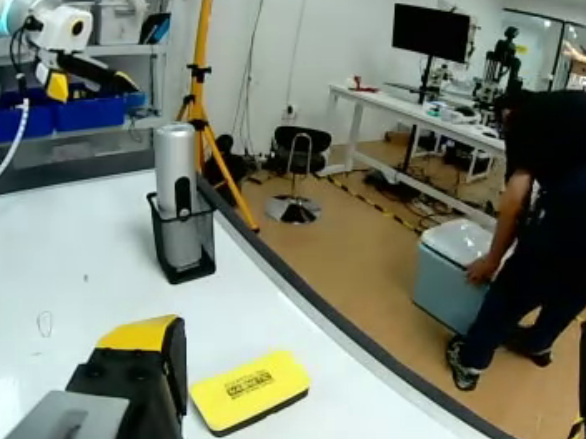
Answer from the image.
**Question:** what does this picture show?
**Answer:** a robot's view over a white table in a lab, with a person leaning over a box on the floor nearby.

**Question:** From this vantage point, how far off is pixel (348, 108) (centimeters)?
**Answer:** 332 cm.

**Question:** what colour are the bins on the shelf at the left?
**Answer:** blue

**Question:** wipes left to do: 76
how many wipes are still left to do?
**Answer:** 76 wipes

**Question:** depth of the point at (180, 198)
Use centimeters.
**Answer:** 42 cm.

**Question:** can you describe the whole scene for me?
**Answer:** it's a workshop or lab with a white table up front, holding a yellow eraser and a silver cylinder in a black mesh holder. behind it, a person in dark clothes is bending over a pale box with a white lid. there's also a stool, a yellow tripod and a long white bench with a screen above it.

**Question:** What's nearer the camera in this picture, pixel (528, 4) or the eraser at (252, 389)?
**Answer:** The eraser at (252, 389).

